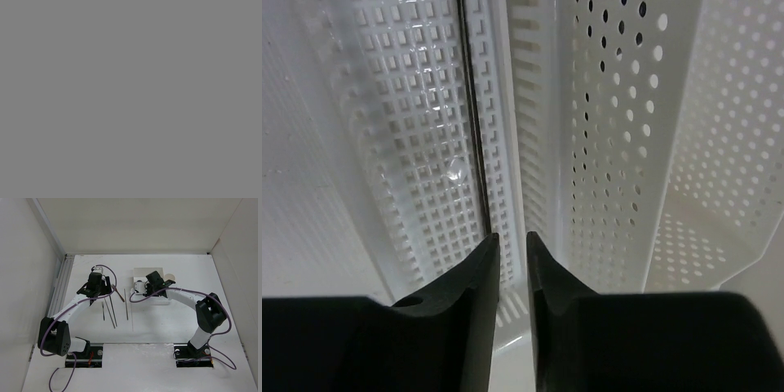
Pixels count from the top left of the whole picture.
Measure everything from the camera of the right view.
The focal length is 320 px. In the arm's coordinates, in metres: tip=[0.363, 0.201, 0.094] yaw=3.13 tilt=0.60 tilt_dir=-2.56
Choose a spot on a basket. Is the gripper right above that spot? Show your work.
Basket: at (418, 122)
Where the gripper would land: (465, 184)
Offset right in the picture ≈ -0.021 m
Offset up in the picture ≈ 0.042 m
Picture right, in the arm's axes = (cos(yaw), sin(yaw)) = (cos(3.13), sin(3.13)) = (-1.000, 0.012)
Picture up, in the arm's axes = (-sin(yaw), cos(yaw)) = (-0.012, -1.000)
Move = offset right * picture right + offset up * picture up = -0.021 * (-1.000, 0.012) + 0.042 * (-0.012, -1.000) = (0.020, -0.042) m
Target = tip + move = (0.363, 0.201) + (0.020, -0.042) = (0.383, 0.159) m
Length of the move = sqrt(0.020^2 + (-0.042)^2) = 0.047 m
Lined up (within 0.02 m)? 0.047 >= 0.02, so no
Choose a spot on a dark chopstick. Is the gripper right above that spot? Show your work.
Dark chopstick: at (475, 139)
Where the gripper would land: (465, 184)
Offset right in the picture ≈ 0.009 m
Offset up in the picture ≈ 0.027 m
Picture right, in the arm's axes = (cos(yaw), sin(yaw)) = (cos(3.13), sin(3.13)) = (-1.000, 0.012)
Picture up, in the arm's axes = (-sin(yaw), cos(yaw)) = (-0.012, -1.000)
Move = offset right * picture right + offset up * picture up = 0.009 * (-1.000, 0.012) + 0.027 * (-0.012, -1.000) = (-0.009, -0.027) m
Target = tip + move = (0.363, 0.201) + (-0.009, -0.027) = (0.354, 0.174) m
Length of the move = sqrt((-0.009)^2 + (-0.027)^2) = 0.028 m
Lined up (within 0.02 m)? 0.028 >= 0.02, so no
